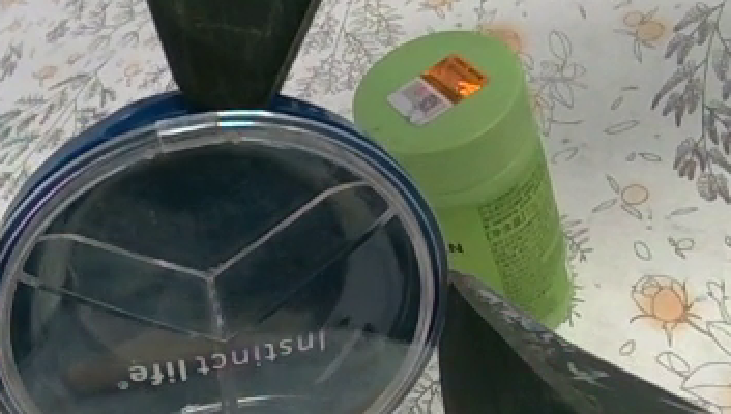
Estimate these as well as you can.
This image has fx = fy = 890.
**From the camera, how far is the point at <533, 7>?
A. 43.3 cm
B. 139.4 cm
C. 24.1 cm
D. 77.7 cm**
A.

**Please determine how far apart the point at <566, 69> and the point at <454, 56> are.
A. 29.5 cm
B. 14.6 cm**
B.

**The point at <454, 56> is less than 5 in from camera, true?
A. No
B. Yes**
A.

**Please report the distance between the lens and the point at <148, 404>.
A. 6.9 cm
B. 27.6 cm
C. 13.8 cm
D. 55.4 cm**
C.

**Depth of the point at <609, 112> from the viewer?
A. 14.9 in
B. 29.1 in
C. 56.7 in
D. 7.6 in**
A.

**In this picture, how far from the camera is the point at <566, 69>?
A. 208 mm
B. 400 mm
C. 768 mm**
B.

